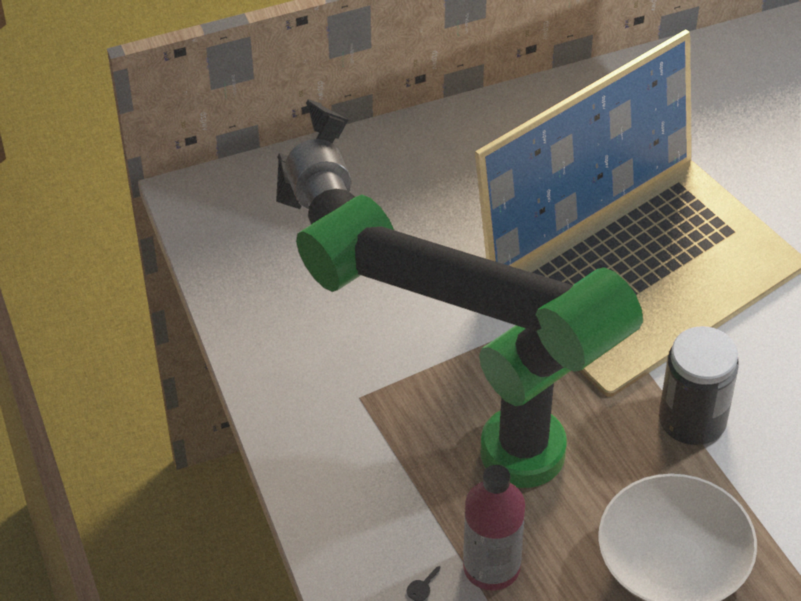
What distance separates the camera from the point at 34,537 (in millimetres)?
3270

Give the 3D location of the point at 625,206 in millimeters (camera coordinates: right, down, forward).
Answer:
(300, -124, 2758)

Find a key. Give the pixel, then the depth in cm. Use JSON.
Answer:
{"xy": [421, 587], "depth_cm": 240.5}

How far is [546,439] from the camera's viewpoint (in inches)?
97.32

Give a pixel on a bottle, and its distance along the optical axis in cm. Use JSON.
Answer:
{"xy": [493, 530], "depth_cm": 230.5}

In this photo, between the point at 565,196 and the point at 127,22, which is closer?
the point at 565,196

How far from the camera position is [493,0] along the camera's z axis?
9.163ft

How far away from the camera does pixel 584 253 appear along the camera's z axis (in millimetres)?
2708

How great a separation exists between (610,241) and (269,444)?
53.7 cm

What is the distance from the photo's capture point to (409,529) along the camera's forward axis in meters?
2.459

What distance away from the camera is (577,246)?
271.4 cm

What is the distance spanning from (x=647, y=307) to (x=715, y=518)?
0.331m

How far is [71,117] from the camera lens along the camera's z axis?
384.2cm

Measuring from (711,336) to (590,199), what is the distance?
1.100 feet

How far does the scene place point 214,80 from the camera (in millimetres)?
2719

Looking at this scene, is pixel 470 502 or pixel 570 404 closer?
pixel 470 502

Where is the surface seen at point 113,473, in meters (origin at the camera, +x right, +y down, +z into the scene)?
(-0.464, 0.280, 3.345)

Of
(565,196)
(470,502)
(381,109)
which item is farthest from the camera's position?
(381,109)

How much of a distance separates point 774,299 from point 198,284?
2.451ft
